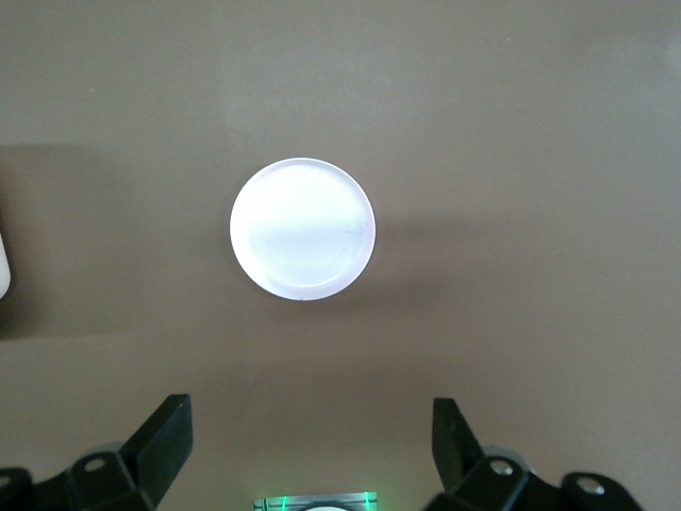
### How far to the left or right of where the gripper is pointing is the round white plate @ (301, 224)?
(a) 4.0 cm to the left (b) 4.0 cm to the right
a

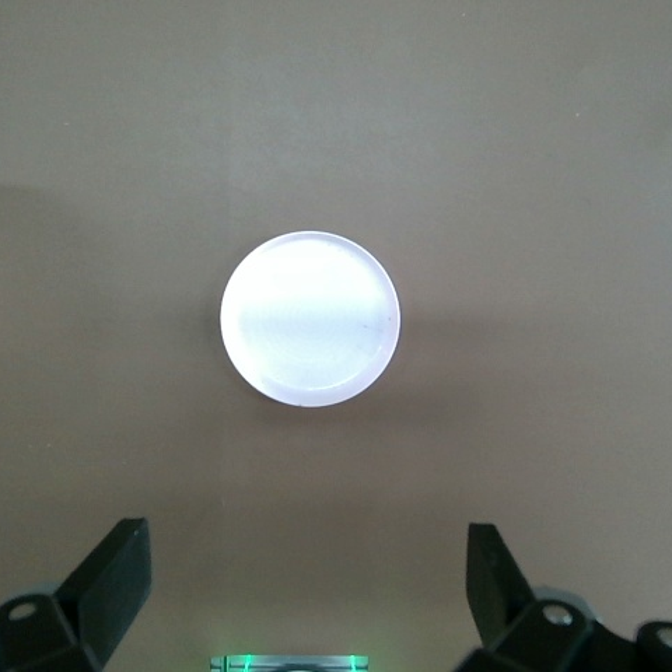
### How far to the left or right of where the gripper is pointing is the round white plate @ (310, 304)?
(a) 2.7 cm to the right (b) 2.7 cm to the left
b

